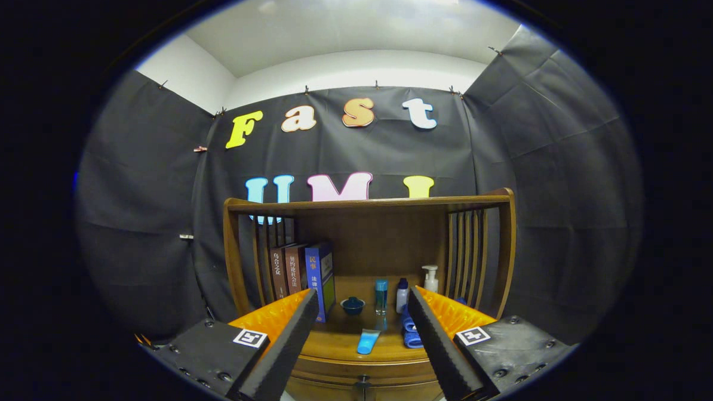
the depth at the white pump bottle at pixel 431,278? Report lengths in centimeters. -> 52.9 centimeters.
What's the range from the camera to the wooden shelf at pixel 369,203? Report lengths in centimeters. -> 32.4 centimeters.
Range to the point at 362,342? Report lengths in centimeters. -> 35.1 centimeters.
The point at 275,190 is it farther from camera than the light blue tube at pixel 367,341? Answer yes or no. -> Yes.
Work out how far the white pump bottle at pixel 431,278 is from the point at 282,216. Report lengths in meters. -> 0.521 meters.
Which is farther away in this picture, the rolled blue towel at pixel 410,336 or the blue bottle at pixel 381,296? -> The blue bottle.
